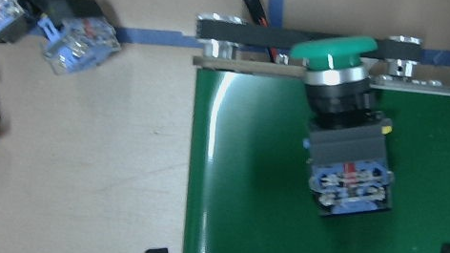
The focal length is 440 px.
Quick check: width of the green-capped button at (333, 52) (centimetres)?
1.4 centimetres, roughly.
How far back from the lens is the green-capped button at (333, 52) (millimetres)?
About 201 millimetres from the camera.
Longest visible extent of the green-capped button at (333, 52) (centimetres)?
3.8 centimetres or so.
